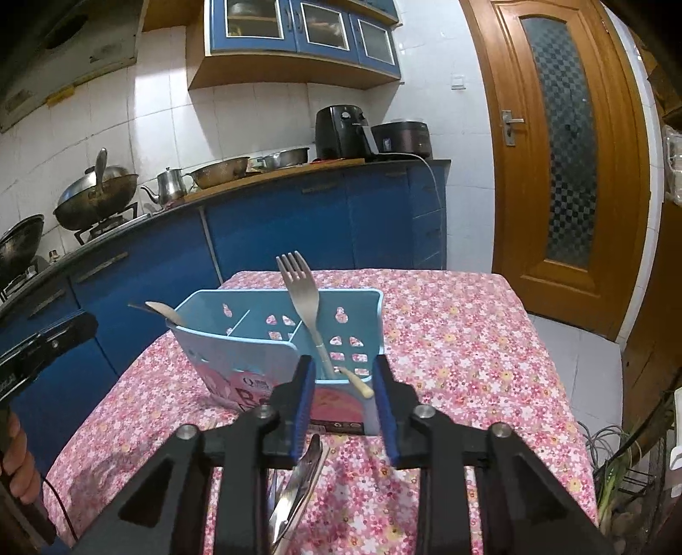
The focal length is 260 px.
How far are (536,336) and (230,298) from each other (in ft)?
1.18

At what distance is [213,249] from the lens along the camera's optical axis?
1.952ft

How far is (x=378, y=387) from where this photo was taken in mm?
100

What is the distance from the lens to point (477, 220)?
1.25m

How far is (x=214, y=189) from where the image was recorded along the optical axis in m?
0.53

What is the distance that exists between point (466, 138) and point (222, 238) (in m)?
1.26

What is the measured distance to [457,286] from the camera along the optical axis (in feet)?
1.32

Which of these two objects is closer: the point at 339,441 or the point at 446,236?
the point at 339,441

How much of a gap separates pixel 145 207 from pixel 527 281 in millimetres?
1803

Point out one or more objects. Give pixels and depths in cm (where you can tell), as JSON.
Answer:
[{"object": "flowered tablecloth", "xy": [448, 341], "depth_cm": 28.8}, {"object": "spoon", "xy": [164, 314], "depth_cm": 18.2}, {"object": "pale blue caddy", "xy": [255, 354], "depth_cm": 17.1}, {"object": "pale stick-like handle", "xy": [358, 384]}]

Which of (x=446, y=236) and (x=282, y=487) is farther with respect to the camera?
(x=446, y=236)

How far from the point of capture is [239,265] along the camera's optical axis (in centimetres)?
65.4

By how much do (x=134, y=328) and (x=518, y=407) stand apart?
0.73 meters

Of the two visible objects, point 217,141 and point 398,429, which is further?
point 217,141

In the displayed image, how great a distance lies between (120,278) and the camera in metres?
0.44

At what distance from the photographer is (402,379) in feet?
0.83

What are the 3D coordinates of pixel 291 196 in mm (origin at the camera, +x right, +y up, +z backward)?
(-143, 288, -702)

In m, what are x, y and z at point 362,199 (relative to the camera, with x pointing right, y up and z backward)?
(0.076, 0.351, -0.891)
